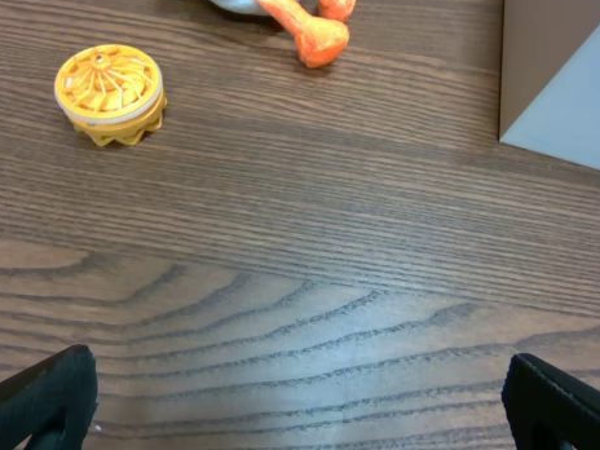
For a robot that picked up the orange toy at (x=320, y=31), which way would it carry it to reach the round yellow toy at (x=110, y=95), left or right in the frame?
left
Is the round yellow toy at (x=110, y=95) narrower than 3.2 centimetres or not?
no
